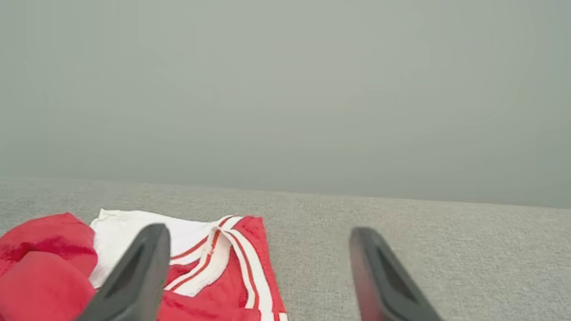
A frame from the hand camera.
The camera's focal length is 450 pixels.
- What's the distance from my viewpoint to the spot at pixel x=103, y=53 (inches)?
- 27.1 inches.
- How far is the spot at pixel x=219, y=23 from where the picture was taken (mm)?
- 650 millimetres.
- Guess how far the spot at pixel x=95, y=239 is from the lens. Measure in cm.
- 36.1 centimetres.
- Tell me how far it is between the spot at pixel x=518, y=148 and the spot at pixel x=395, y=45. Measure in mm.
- 231 millimetres.
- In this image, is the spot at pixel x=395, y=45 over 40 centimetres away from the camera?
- Yes.
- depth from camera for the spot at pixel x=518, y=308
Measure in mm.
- 313 millimetres.
